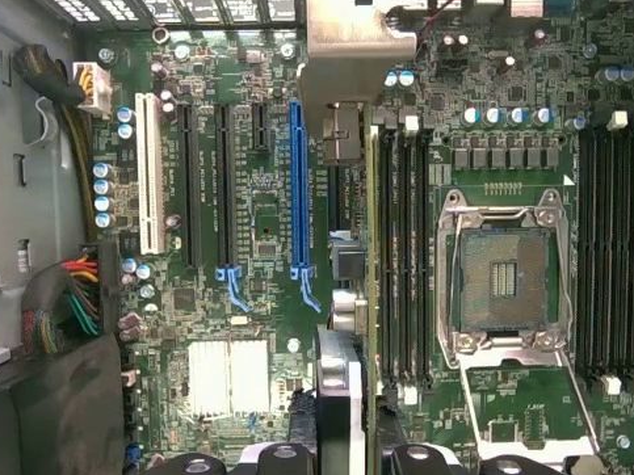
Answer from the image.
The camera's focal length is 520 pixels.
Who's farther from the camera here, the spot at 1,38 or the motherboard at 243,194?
motherboard at 243,194
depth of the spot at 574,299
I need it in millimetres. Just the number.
296
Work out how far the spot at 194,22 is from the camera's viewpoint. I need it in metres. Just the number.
0.282
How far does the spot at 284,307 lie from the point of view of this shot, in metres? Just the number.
0.294
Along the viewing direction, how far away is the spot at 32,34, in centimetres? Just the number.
24.2
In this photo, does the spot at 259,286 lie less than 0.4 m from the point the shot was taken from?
yes
